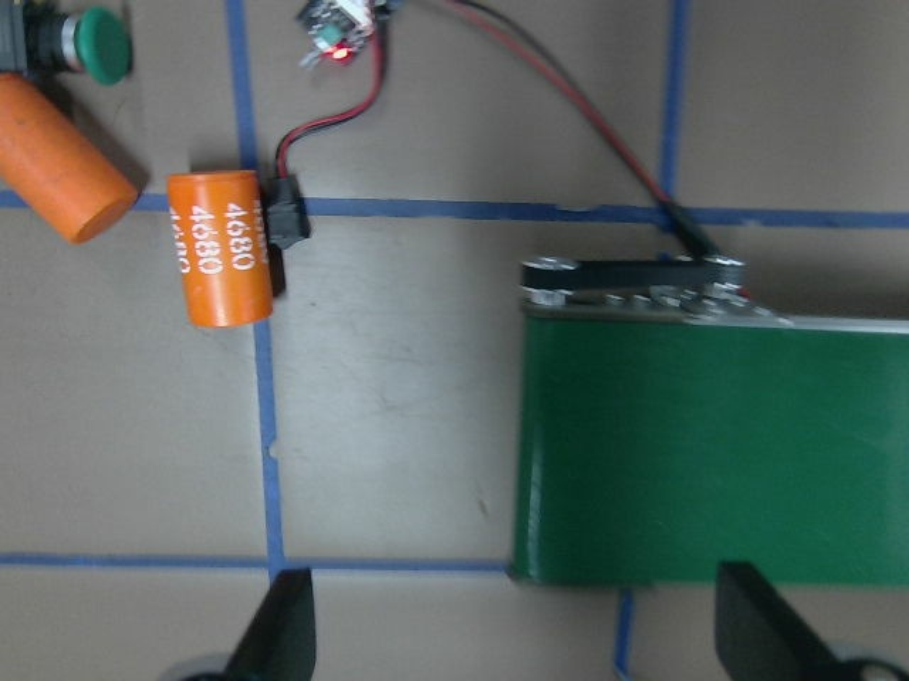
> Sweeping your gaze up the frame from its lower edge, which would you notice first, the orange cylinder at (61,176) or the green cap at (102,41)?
the orange cylinder
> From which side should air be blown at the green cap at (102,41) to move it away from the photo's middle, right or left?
right
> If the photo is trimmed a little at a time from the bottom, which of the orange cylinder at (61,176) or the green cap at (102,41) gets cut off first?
the orange cylinder
